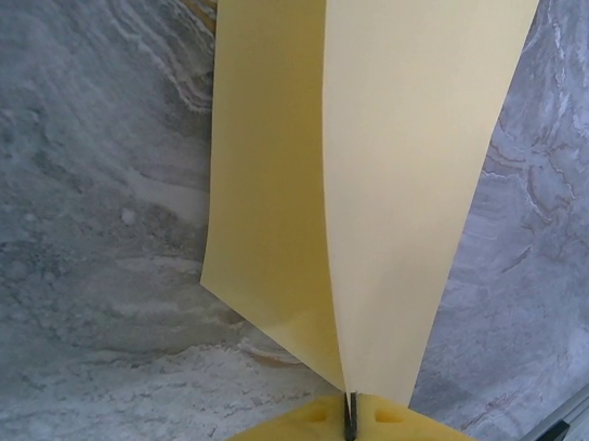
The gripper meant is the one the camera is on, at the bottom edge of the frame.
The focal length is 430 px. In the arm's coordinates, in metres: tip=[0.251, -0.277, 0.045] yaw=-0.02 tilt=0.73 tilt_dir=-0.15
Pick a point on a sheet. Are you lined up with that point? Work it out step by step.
Sheet: pixel (392, 195)
Spot straight below the gripper: (264, 341)
Gap right in the picture: about 0.032 m
Gap up in the picture: about 0.039 m
Picture right, in the arm's axes = (cos(yaw), sin(yaw)) = (cos(-0.02), sin(-0.02)) = (1.000, -0.020)
Picture up, in the arm's axes = (-sin(yaw), cos(yaw)) = (0.020, 1.000)
Move = gap right * picture right + gap up * picture up = 0.032 * (1.000, -0.020) + 0.039 * (0.020, 1.000) = (0.033, 0.038) m
Goal = tip + move = (0.251, -0.277) + (0.033, 0.038) = (0.284, -0.239) m
Distance to move = sqrt(0.033^2 + 0.038^2) = 0.050 m
Lined up (within 0.02 m)? 0.050 >= 0.02, so no
